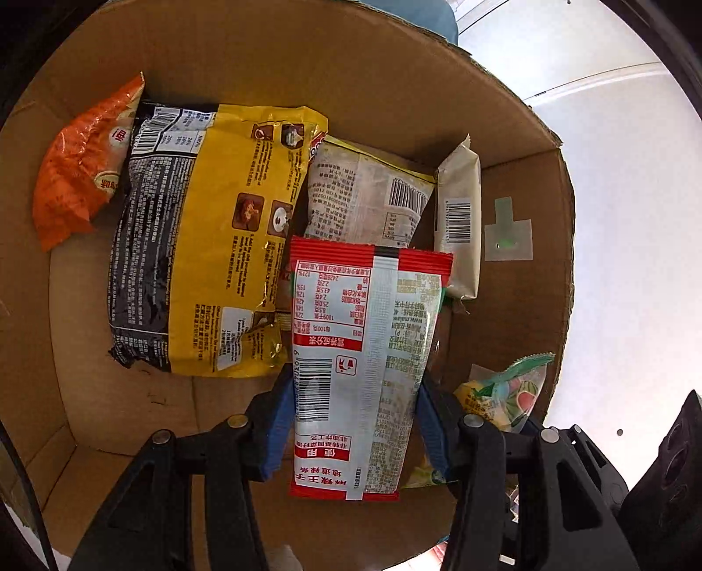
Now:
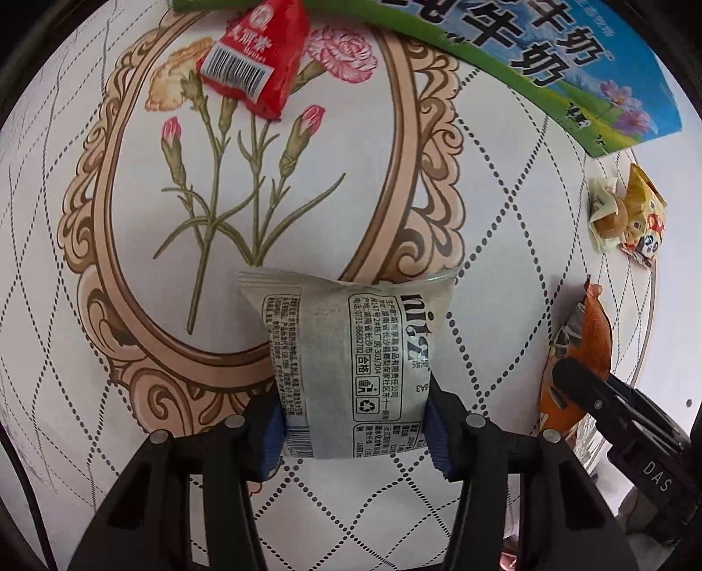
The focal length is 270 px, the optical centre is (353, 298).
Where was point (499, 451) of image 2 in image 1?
on the gripper
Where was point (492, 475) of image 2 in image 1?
on the gripper
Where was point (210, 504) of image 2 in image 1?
on the gripper
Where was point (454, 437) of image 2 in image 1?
on the gripper
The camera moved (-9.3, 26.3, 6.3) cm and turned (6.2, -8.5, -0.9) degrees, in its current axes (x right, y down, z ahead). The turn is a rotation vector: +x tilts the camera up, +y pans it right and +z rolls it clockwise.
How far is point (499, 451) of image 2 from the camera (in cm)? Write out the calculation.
Same point in image 1: it moves with the camera, so can't triangulate
Depth by eye ≈ 6.3 cm
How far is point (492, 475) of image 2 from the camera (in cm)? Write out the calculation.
Same point in image 1: it moves with the camera, so can't triangulate
Depth by eye ≈ 5.5 cm
